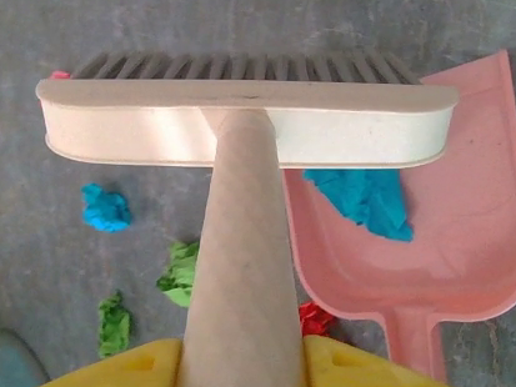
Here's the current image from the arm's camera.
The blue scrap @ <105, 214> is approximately four centimetres in width.
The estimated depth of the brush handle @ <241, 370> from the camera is eight centimetres.
